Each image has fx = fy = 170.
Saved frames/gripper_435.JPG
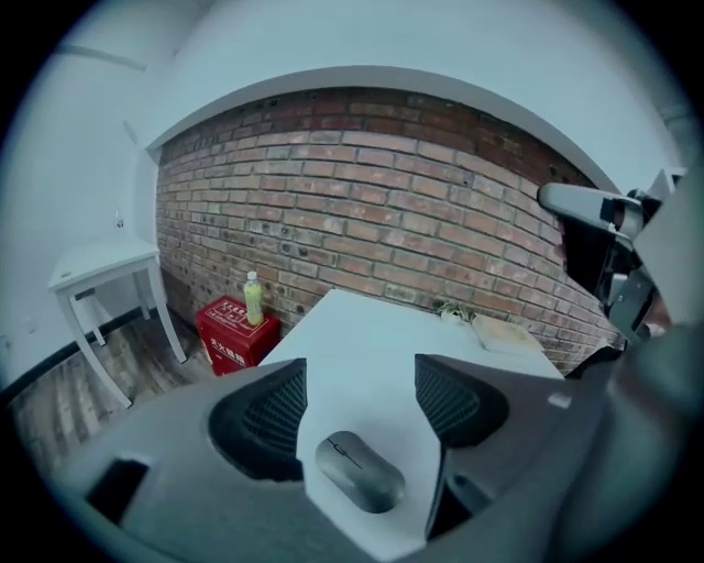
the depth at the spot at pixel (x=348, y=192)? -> approx. 19.2 inches
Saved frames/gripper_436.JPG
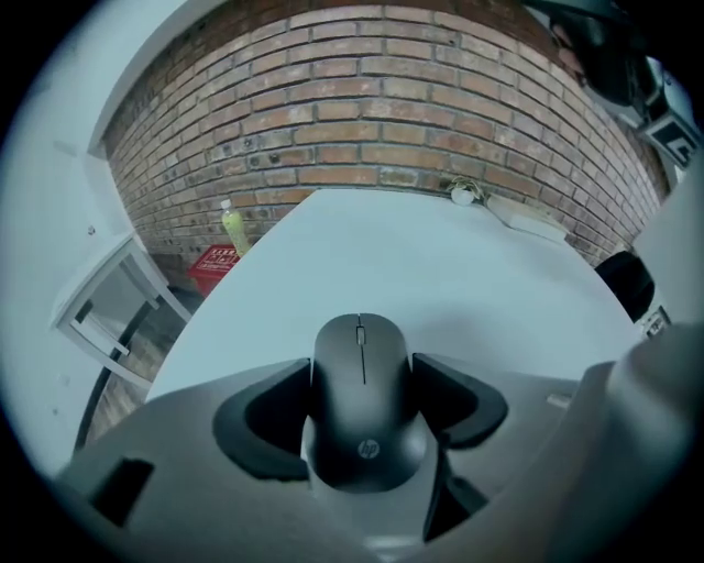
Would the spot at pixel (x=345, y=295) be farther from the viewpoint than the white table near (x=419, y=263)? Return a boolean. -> false
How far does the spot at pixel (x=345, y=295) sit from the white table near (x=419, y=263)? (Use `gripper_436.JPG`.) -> approx. 4.1 inches
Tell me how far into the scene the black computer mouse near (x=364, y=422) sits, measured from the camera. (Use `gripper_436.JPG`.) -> approx. 2.6 inches
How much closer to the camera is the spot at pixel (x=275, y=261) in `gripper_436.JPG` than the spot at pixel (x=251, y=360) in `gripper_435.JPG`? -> 13.2 inches
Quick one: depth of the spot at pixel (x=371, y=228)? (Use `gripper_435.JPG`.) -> approx. 19.9 inches
